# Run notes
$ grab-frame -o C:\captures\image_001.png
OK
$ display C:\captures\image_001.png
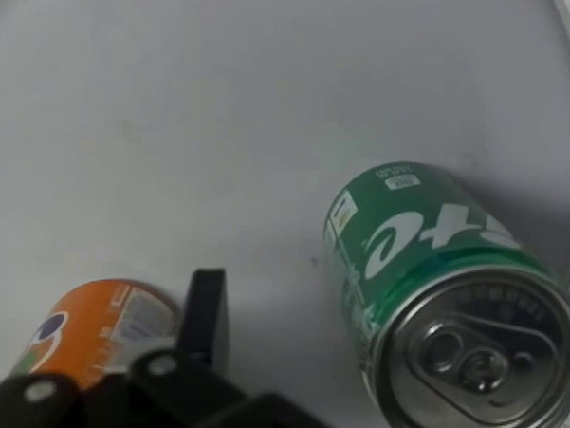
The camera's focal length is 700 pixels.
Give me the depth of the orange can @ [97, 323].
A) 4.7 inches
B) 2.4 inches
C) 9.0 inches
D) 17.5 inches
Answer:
C
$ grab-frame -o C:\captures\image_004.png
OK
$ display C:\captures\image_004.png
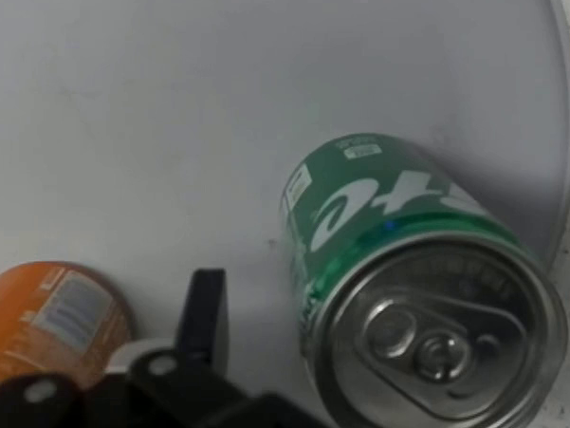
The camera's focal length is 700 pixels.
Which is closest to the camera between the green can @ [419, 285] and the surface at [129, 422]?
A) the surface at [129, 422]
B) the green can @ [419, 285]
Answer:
A
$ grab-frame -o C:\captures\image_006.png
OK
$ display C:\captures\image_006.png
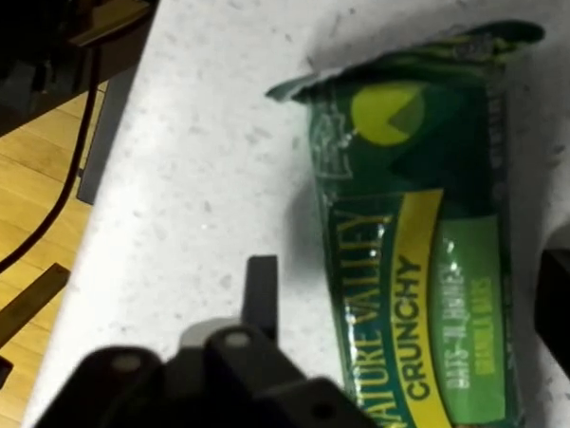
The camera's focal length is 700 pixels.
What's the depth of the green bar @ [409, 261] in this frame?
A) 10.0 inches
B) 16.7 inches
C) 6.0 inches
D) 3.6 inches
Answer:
C
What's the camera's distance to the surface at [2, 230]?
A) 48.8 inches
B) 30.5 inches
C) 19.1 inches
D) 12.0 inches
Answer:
A
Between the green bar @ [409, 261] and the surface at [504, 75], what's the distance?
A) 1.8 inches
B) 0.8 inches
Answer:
A
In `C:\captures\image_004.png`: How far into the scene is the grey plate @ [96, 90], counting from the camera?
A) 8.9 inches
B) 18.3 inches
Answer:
A
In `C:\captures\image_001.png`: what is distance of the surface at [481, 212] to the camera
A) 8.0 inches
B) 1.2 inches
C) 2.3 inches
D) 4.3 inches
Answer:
A
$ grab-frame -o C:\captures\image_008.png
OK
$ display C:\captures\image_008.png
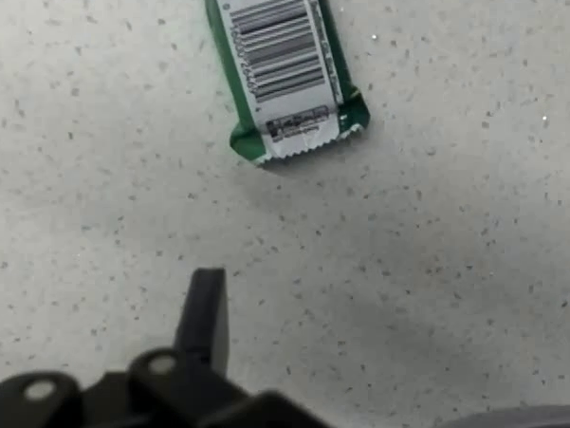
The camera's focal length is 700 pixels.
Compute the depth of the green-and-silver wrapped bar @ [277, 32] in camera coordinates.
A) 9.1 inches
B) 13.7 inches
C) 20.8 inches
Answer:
A
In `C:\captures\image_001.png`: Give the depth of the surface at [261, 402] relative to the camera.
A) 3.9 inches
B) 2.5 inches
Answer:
A
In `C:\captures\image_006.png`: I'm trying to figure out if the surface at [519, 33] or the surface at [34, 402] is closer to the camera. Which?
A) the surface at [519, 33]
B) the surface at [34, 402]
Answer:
A
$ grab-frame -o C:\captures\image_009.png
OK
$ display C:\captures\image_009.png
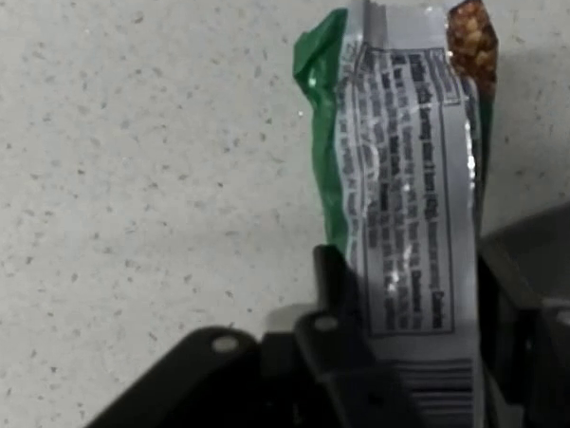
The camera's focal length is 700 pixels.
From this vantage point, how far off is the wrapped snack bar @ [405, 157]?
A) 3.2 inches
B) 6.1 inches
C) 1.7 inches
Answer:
B
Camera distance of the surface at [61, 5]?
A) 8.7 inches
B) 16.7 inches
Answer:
A
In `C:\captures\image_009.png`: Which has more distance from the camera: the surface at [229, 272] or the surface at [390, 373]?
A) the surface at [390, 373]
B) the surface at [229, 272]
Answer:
B
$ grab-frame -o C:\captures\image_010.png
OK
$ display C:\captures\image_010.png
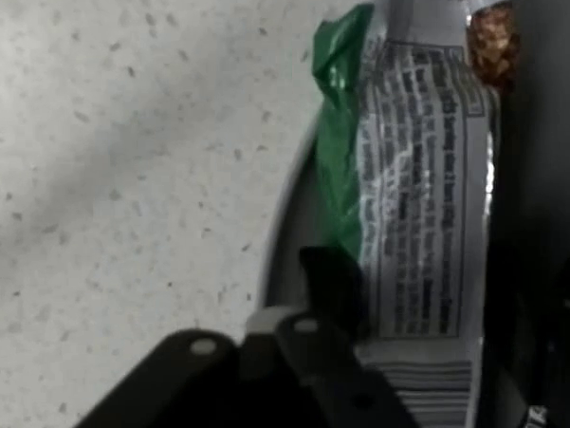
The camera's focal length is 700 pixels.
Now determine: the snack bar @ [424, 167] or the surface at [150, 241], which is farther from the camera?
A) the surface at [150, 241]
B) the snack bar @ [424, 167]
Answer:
A
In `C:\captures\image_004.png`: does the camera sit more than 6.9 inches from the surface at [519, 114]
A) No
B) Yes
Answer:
B
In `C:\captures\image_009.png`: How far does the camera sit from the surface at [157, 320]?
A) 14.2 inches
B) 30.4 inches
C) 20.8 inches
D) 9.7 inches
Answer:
D
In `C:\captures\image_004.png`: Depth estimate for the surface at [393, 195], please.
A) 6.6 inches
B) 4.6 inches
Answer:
A
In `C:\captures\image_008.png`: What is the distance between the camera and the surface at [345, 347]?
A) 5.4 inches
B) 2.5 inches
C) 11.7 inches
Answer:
C
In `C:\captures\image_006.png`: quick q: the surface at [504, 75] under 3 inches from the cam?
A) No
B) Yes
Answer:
A
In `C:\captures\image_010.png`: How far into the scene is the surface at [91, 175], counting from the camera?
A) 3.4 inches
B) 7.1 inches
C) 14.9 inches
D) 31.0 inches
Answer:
B
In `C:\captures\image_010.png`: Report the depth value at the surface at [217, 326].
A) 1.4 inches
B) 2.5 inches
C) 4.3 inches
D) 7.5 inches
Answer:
D
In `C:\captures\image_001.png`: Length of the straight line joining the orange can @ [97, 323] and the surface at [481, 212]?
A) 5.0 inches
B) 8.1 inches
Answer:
A
